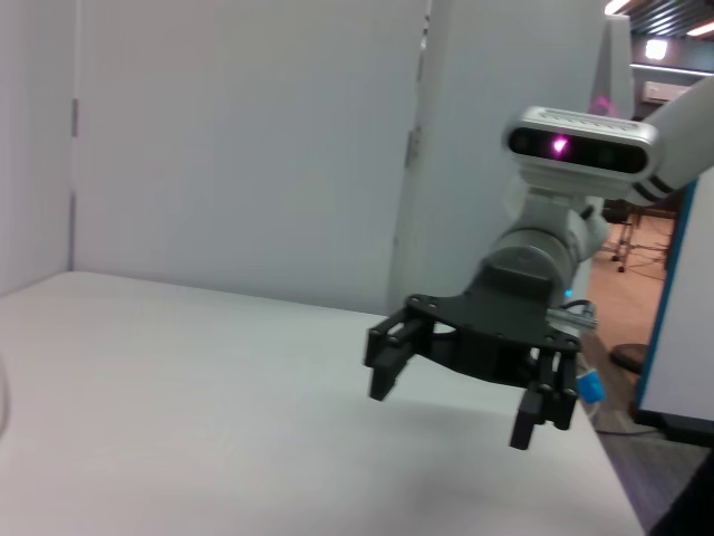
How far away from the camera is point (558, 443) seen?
535 mm

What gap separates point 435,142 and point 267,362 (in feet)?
1.132

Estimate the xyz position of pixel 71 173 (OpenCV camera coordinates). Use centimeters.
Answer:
(-33.8, -12.0, 83.4)

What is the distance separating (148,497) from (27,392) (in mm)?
175

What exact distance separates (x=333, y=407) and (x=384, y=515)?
14.9cm

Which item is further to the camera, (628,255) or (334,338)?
(628,255)

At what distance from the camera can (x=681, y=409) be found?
99.25 inches

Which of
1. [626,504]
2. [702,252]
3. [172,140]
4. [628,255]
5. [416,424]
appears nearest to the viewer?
[626,504]

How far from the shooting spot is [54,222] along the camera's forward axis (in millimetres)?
809

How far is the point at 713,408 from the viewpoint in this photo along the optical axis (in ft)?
8.233

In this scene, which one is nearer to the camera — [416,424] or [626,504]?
[626,504]

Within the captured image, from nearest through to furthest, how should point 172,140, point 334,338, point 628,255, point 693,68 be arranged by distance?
1. point 334,338
2. point 172,140
3. point 693,68
4. point 628,255

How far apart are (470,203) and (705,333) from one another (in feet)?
6.574

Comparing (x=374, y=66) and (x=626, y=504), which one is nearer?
(x=626, y=504)

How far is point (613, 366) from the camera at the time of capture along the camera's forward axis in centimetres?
304.6

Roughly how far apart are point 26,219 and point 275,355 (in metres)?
0.331

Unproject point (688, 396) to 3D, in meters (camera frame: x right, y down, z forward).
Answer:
(1.238, 0.455, 2.508)

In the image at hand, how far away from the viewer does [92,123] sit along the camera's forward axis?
82.4 cm

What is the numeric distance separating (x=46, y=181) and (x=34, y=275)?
0.355ft

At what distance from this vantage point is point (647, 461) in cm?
218.8

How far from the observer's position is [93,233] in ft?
2.799

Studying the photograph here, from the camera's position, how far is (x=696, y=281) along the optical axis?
242.0 centimetres

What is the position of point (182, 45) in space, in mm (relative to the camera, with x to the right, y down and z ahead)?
(-195, -265, 797)
